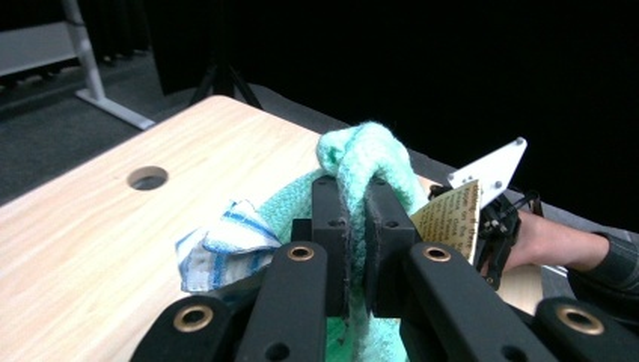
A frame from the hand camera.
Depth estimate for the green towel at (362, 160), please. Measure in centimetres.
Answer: 10.2
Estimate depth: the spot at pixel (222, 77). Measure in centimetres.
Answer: 160.3
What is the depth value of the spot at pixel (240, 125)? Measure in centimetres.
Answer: 56.2
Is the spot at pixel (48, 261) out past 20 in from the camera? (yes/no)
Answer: no
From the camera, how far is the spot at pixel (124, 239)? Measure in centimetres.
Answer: 36.1
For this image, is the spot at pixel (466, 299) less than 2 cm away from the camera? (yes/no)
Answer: no
